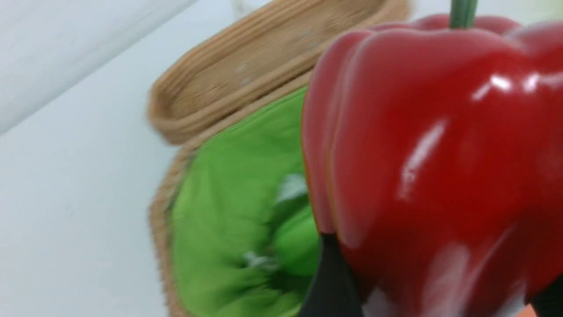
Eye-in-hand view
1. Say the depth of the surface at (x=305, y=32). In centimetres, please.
about 43.0 cm
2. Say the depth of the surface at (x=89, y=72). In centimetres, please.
about 59.9 cm
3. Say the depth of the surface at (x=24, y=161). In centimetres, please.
about 54.6 cm
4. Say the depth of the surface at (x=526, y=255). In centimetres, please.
about 8.6 cm
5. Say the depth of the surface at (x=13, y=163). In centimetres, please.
about 55.2 cm
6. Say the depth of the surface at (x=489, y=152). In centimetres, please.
about 7.3 cm
